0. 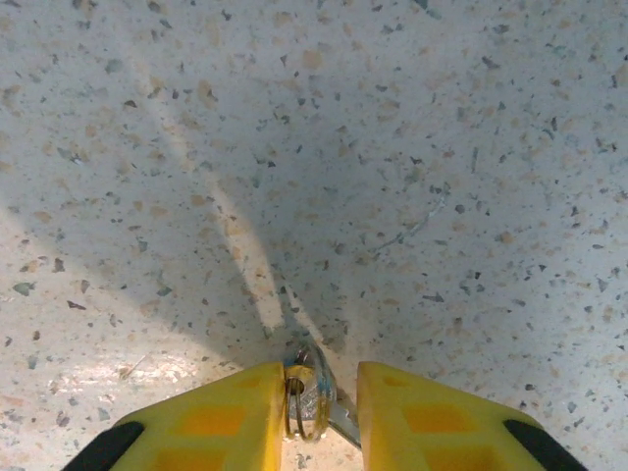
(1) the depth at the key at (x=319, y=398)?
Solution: approximately 9 centimeters
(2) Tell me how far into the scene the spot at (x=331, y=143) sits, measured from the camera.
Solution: approximately 9 centimeters
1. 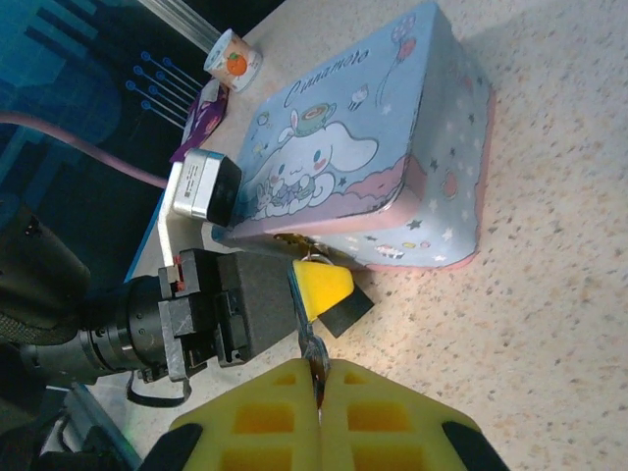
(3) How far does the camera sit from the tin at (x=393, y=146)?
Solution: approximately 17 centimeters
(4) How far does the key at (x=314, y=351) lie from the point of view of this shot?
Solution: approximately 9 centimeters
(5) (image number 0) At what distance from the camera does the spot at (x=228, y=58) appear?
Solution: approximately 8 centimeters
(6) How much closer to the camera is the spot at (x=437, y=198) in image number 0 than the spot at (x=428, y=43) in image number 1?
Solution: 9 centimeters
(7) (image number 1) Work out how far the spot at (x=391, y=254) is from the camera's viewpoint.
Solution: approximately 22 centimeters
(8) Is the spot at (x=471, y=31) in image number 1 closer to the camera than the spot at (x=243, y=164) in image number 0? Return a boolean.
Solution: false
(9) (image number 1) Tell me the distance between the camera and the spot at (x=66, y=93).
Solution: approximately 68 centimeters
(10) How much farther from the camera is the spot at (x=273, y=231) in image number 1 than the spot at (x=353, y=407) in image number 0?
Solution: 12 centimeters
